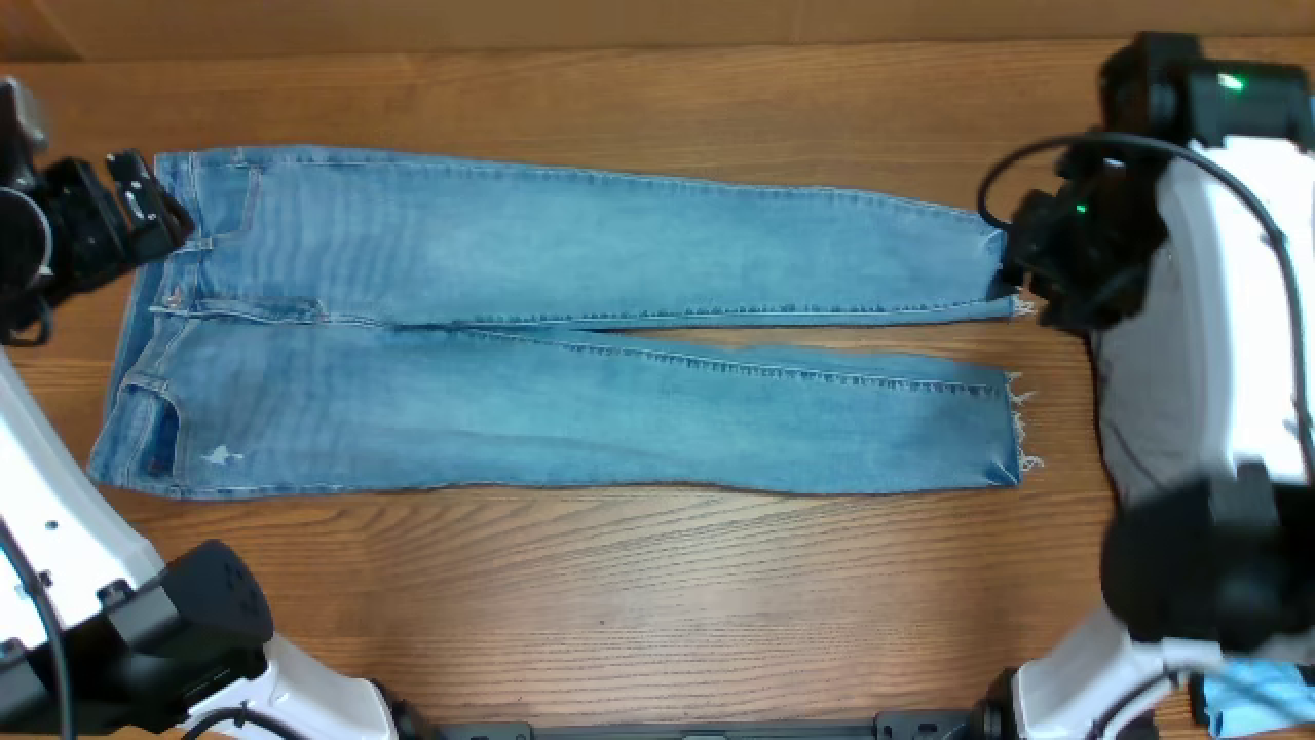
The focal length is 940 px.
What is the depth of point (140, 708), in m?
0.470
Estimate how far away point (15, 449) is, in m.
0.397
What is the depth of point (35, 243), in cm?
51.2
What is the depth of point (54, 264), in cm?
53.1
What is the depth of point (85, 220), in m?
0.544
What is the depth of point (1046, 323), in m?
0.751
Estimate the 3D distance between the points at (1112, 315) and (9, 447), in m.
0.675
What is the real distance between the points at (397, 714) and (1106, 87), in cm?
67.0
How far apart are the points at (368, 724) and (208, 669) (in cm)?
19.7
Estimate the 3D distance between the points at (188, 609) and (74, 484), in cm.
7.9
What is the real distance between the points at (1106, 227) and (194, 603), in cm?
57.3
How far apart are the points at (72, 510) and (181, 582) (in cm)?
5.5
